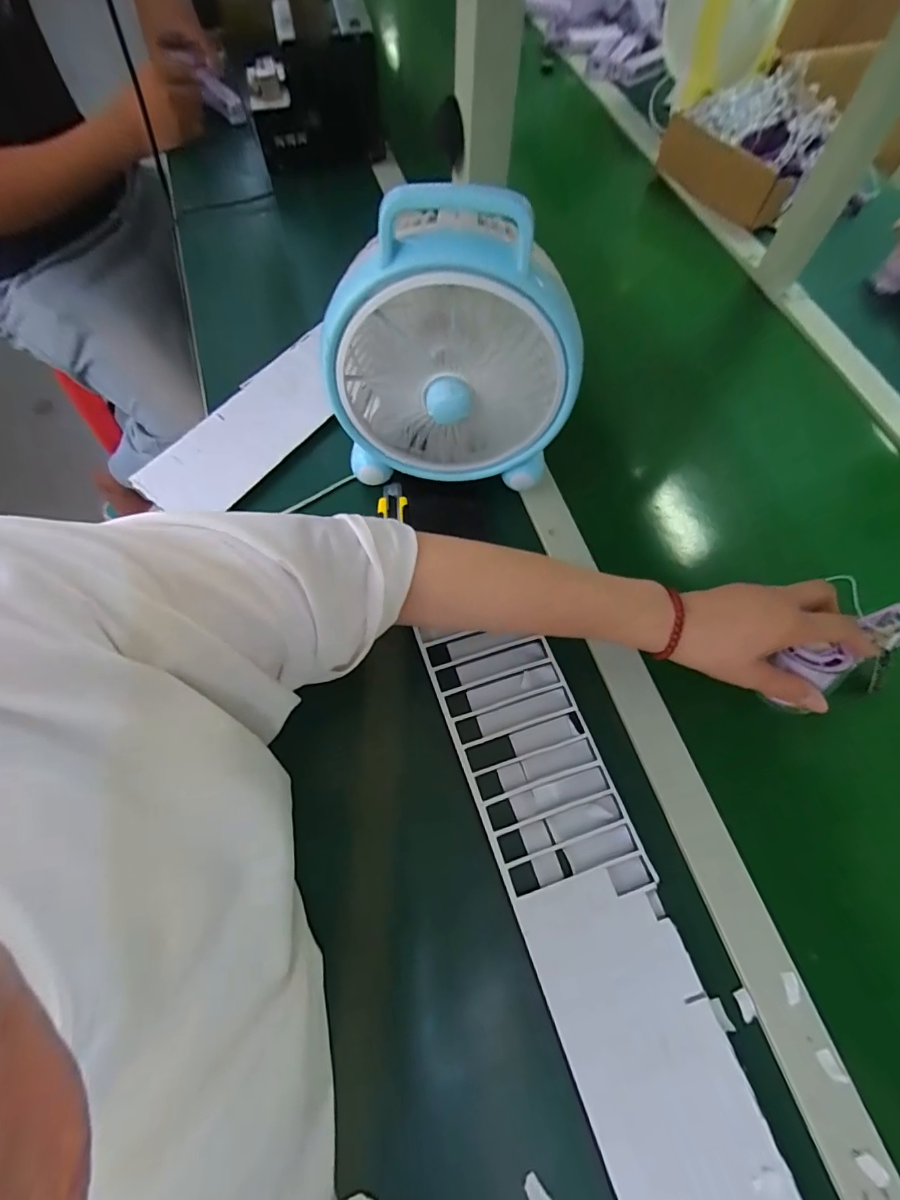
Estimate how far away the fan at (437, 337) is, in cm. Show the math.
Edges: (452, 182), (452, 483)
Real span ≈ 25.2 cm
Span in pixels = 483 - 182 = 301 px
Focal length ≈ 510 px
Distance from the camera = focal length * real span / span in pixels = 510 * 25.2 / 301 = 42.7 cm
